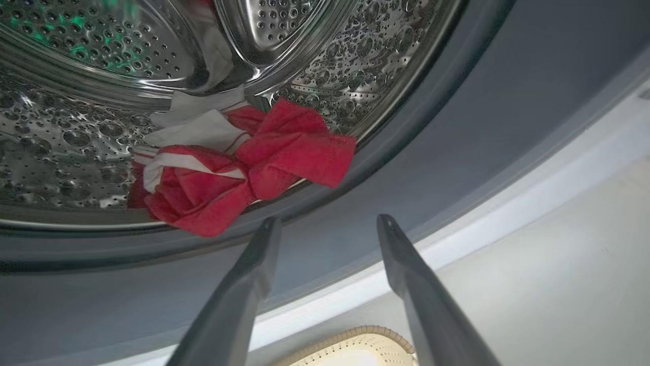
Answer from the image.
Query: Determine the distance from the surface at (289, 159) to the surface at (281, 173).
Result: About 0.9 centimeters, straight-line.
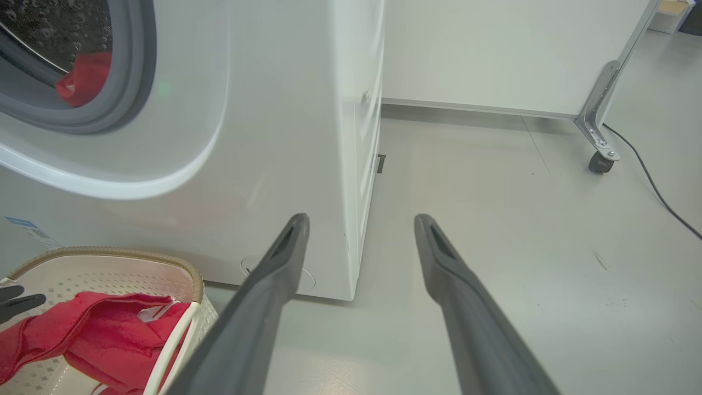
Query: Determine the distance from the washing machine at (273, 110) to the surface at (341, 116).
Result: About 5.2 centimeters, straight-line.
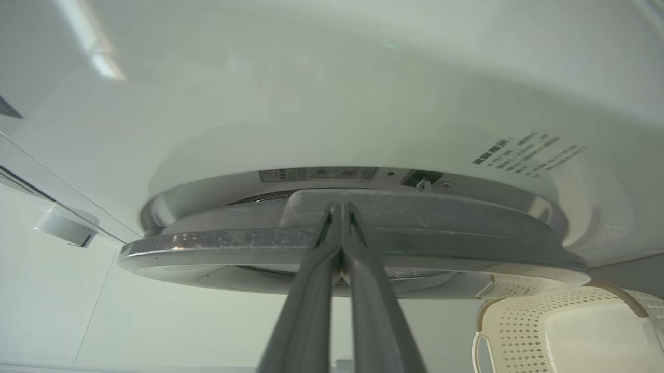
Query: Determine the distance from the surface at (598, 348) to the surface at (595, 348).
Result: About 0.4 centimeters, straight-line.
